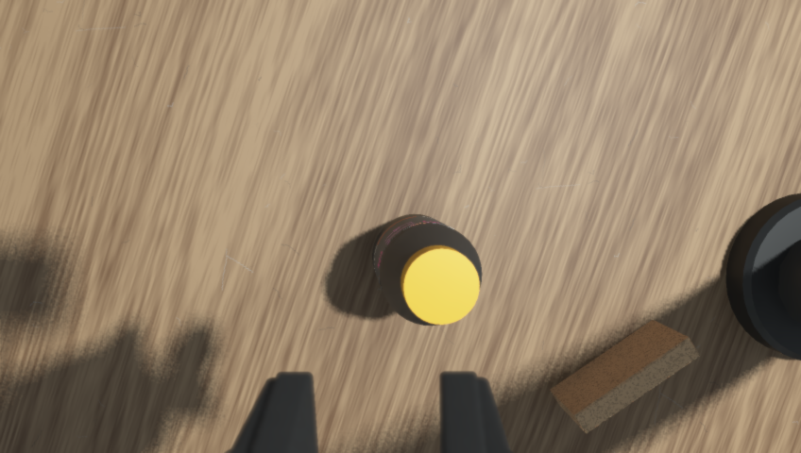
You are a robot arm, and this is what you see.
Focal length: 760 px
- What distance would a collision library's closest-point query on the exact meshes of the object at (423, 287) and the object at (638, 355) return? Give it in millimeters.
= 81
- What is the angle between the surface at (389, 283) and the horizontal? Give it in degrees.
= 65
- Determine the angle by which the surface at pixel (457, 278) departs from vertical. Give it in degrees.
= 90
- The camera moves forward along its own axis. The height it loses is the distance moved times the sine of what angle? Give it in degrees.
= 83
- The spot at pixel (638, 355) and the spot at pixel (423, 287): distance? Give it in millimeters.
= 147
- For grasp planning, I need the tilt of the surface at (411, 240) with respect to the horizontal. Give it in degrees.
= 65
